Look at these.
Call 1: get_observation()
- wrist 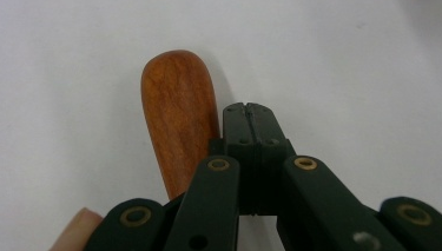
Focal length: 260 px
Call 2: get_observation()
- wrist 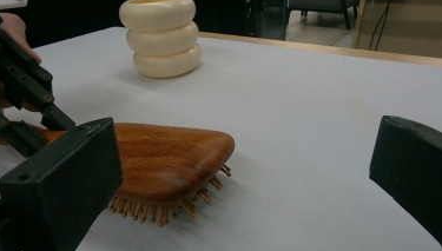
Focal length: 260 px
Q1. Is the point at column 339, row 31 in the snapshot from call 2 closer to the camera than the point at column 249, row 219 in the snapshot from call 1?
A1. No

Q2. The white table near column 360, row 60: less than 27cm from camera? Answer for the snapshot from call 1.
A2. Yes

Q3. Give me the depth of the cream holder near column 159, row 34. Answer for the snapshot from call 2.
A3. 33.9cm

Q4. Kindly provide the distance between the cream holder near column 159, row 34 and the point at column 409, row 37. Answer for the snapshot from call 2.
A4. 134.9cm

